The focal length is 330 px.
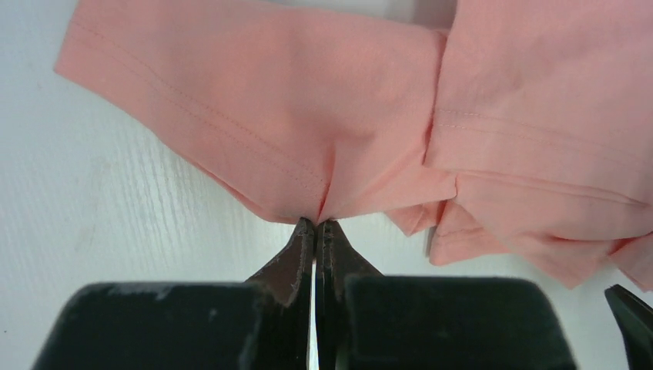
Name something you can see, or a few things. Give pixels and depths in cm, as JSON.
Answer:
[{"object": "pink cloth", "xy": [269, 116], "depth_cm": 16.0}]

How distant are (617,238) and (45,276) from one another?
1.185 feet

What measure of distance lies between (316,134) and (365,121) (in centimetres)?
2.4

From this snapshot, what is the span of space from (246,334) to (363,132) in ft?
0.444

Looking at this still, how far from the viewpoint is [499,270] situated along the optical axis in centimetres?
24.5

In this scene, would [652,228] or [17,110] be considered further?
[652,228]

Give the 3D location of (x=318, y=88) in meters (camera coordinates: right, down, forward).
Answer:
(-0.004, -0.045, 0.155)

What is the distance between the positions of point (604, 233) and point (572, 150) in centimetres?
7.1

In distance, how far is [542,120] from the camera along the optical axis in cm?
18.5

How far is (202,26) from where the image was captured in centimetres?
15.4

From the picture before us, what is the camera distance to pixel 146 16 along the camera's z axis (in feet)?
0.504

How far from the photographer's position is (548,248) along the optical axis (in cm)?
22.4

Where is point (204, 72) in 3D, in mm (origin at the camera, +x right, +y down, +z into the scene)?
(-58, -53, 157)

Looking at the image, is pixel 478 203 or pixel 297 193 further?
pixel 478 203

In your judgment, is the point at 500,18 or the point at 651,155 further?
the point at 651,155

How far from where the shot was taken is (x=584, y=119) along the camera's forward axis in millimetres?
192

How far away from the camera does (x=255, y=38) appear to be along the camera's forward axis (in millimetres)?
153

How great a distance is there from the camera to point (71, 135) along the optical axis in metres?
0.170
